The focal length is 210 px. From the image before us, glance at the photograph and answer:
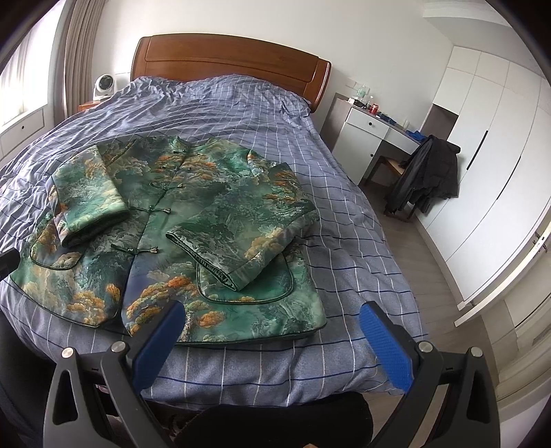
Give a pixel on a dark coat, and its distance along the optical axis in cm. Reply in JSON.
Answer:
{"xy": [427, 172], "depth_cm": 139.4}

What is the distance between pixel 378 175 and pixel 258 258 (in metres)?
2.46

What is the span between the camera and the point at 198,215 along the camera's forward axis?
336 mm

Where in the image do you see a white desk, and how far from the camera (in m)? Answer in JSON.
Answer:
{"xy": [375, 131], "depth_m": 1.518}

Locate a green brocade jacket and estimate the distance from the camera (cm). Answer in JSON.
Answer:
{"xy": [193, 220], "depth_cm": 32.2}

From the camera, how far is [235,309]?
25.8 cm

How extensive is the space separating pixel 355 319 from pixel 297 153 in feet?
2.21

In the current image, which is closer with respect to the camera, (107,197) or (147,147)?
(107,197)

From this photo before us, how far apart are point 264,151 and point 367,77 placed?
6.116 feet

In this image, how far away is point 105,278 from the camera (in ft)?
0.73

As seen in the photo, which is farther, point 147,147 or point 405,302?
point 147,147

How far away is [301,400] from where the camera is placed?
9.51 inches

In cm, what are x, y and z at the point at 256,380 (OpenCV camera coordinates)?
(-2.0, 18.9, 23.4)

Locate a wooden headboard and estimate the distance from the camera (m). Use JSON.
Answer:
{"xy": [227, 62], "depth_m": 1.316}

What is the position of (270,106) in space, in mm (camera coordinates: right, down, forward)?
(-9, -932, 1276)

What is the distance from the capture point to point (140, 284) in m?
0.24

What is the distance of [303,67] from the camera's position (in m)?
1.41

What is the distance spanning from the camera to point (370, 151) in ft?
5.52

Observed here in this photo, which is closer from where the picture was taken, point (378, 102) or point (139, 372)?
point (139, 372)

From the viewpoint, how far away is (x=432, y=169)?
4.488ft

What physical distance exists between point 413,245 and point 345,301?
1.80 meters
